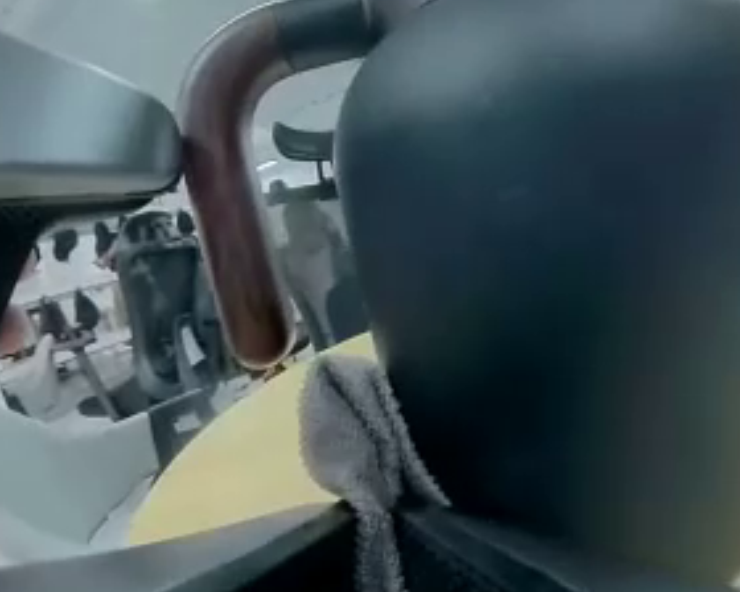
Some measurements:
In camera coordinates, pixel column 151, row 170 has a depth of 11 centimeters.
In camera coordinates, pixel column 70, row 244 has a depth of 219 centimeters.
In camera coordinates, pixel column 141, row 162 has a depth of 11 centimeters.
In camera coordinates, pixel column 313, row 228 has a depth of 101 centimeters.
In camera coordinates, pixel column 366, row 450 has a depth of 10 centimeters.
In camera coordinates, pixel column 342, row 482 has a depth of 10 centimeters.
